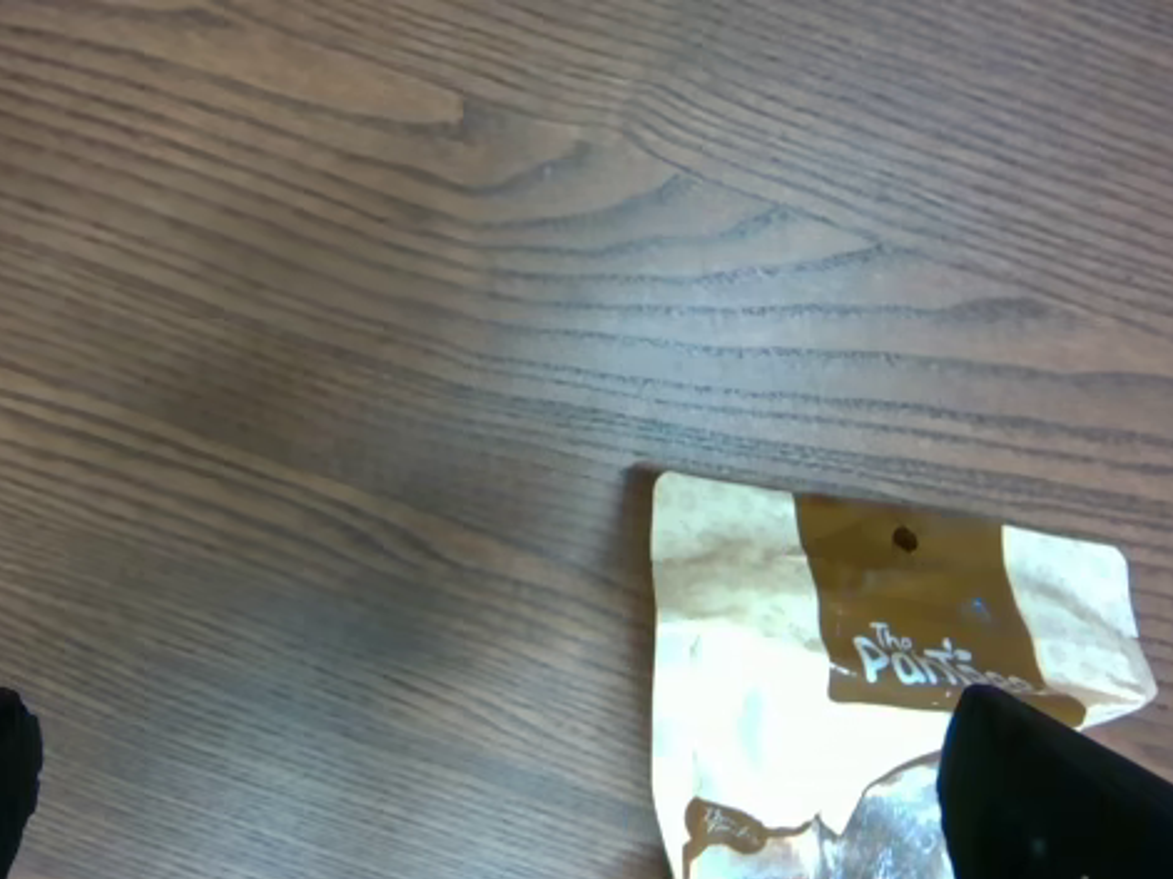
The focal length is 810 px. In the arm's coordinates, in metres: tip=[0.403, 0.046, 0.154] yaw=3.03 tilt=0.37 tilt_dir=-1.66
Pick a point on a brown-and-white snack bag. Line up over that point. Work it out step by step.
Brown-and-white snack bag: pixel (843, 606)
Where the gripper would land: (469, 511)
Error right in the image ≈ 0.112 m
Error up in the image ≈ -0.025 m
Image right, in the arm's axes = (cos(yaw), sin(yaw)) = (cos(3.03), sin(3.03)) = (-0.994, 0.111)
Image up, in the arm's axes = (-sin(yaw), cos(yaw)) = (-0.111, -0.994)
Move = error right × image right + error up × image up = 0.112 × (-0.994, 0.111) + (-0.025) × (-0.111, -0.994) = (-0.109, 0.037) m
Goal = tip + move = (0.403, 0.046) + (-0.109, 0.037) = (0.294, 0.083) m
Length of the move = √((-0.109)² + 0.037²) = 0.115 m
Lined up before moving (within 0.02 m)? 0.115 ≥ 0.02, so no
